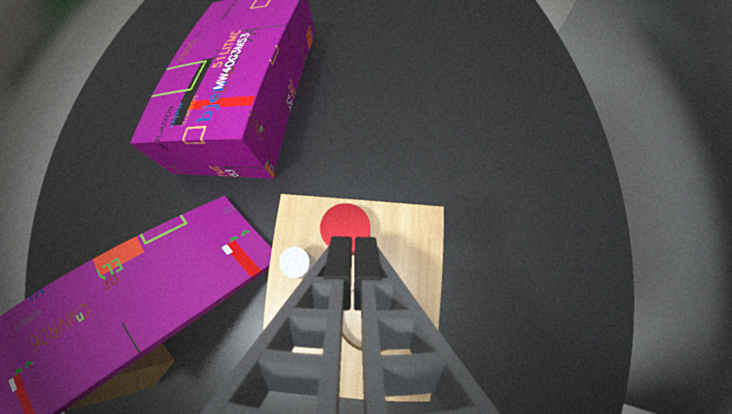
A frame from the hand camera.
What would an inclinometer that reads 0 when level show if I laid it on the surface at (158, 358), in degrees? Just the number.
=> 90
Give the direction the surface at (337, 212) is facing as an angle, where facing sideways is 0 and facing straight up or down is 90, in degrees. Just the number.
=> 90
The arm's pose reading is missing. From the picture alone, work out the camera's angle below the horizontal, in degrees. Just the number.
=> 73
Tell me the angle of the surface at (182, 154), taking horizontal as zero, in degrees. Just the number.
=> 90
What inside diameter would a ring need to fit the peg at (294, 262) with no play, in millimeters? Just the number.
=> 16
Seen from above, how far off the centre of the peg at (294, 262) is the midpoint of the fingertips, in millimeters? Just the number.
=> 31
